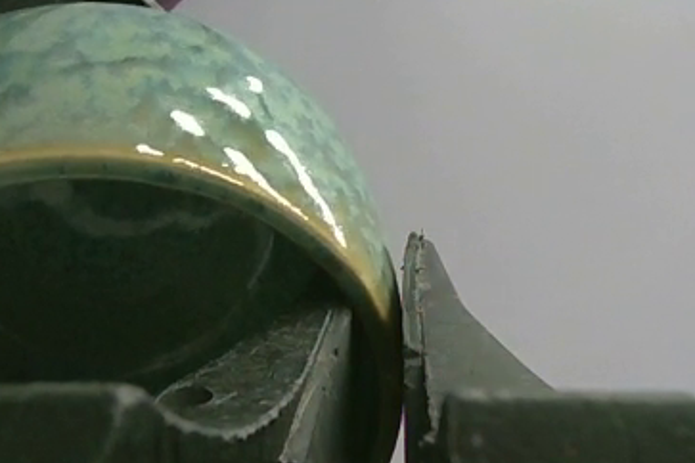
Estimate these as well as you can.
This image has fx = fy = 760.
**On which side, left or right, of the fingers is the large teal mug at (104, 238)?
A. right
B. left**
B. left

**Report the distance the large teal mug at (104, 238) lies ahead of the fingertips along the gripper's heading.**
0.007 metres

